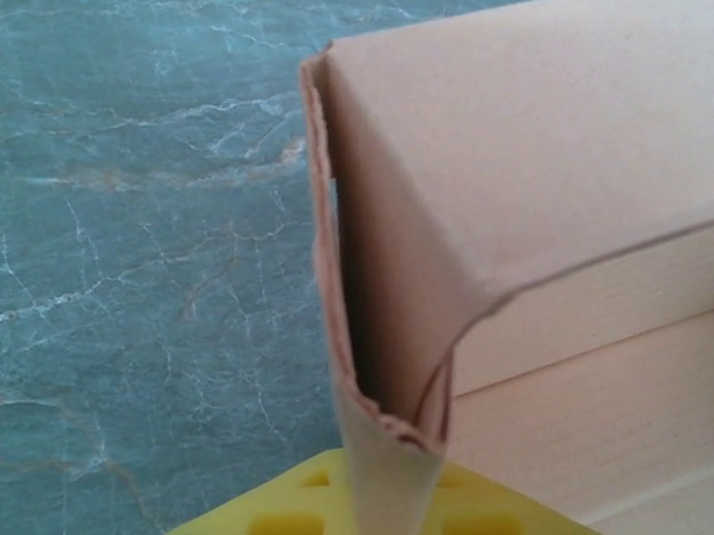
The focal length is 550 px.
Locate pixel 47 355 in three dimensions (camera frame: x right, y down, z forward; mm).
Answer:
(-92, 26, 165)

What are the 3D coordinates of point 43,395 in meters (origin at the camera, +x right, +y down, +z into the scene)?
(-0.090, 0.037, 0.158)

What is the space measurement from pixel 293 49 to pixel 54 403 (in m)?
0.198

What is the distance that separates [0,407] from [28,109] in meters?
0.117

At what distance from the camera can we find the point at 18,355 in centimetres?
16.2

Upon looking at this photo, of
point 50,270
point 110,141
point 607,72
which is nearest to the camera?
point 607,72

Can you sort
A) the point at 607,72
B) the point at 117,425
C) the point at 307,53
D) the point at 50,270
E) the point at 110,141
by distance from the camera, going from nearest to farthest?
the point at 607,72
the point at 117,425
the point at 50,270
the point at 110,141
the point at 307,53

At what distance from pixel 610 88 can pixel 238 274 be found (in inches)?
6.09

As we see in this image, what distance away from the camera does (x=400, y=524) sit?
60 mm

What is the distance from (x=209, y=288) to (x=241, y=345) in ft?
0.079

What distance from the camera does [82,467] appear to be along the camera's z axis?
151mm

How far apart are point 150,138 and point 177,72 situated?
4.2 centimetres

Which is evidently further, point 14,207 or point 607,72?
point 14,207

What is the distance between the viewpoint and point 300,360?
186 mm

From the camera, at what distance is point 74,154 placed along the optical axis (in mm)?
206

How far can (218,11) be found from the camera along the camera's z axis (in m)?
0.276

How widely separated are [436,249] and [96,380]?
5.75 inches

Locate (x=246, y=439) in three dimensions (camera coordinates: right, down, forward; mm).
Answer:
(-34, 53, 167)

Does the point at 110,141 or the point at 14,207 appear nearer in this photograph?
the point at 14,207

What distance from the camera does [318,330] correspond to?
0.196 m

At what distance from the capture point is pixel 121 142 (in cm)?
21.5

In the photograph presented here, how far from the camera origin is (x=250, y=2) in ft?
0.945
